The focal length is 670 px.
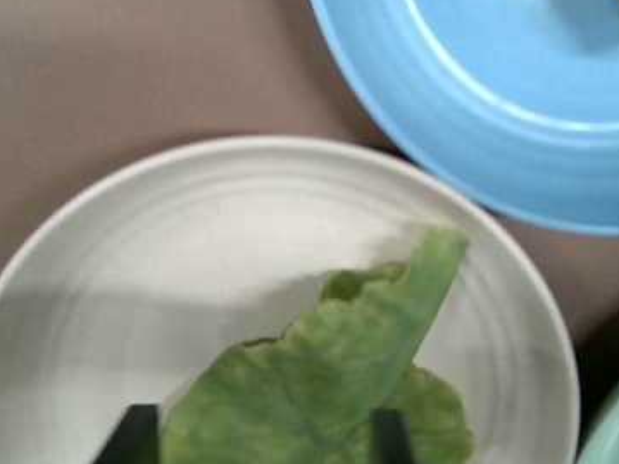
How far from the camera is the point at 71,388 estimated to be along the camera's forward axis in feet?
0.73

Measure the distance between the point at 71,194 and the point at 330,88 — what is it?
0.295ft

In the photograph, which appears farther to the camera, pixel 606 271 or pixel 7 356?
pixel 606 271

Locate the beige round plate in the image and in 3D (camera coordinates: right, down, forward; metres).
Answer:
[92, 288], at (-0.069, 0.018, 0.211)

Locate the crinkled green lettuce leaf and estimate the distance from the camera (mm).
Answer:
(311, 435), 226 mm

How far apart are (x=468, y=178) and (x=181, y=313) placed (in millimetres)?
101

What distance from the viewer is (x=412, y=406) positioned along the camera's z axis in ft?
0.74

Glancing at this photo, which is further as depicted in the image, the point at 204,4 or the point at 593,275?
the point at 593,275

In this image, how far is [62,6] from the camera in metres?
0.20

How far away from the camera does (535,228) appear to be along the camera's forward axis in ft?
0.74

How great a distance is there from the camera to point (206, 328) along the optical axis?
22.3 centimetres

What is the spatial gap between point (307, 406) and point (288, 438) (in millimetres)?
16

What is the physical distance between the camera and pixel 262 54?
20.4 centimetres

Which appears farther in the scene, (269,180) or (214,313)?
(214,313)

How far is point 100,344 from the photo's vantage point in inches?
8.65

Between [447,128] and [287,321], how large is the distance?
8.2 centimetres

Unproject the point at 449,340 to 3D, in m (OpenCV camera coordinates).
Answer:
(0.047, 0.036, 0.225)

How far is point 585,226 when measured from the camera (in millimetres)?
193

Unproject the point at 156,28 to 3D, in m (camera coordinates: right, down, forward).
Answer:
(-0.047, -0.062, 0.201)
